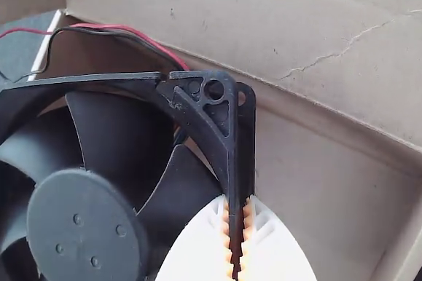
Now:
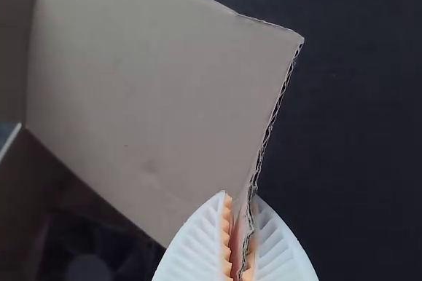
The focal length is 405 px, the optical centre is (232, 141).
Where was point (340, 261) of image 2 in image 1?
out of view
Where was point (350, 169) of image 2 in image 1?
out of view
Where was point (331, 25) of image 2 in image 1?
out of view
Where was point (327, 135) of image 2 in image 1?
out of view
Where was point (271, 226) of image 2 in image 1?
moved
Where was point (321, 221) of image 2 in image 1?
out of view
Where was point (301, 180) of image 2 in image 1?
out of view
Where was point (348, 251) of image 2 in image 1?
out of view
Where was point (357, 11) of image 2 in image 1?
out of view
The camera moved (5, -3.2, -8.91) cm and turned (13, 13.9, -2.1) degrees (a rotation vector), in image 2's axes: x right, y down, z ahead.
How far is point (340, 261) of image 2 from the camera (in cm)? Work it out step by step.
Match in image 1: out of view, so can't triangulate
Depth ≈ 27.4 cm
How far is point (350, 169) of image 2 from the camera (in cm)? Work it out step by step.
Match in image 1: out of view, so can't triangulate
Depth ≈ 29.9 cm
